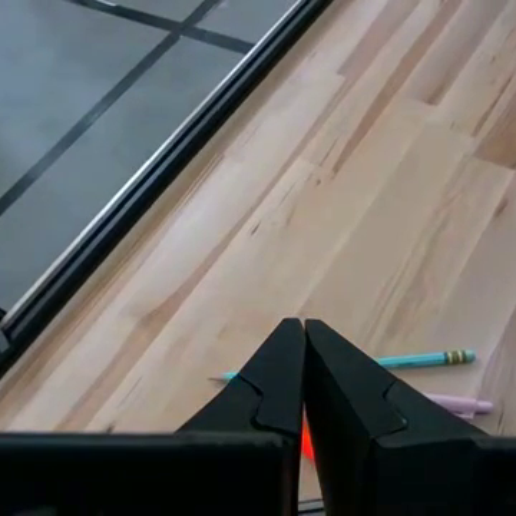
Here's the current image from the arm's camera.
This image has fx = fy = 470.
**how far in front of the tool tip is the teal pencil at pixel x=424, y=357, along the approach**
189 mm

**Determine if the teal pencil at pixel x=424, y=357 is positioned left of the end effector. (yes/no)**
no

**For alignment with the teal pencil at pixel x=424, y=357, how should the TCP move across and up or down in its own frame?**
right 101 mm, down 120 mm

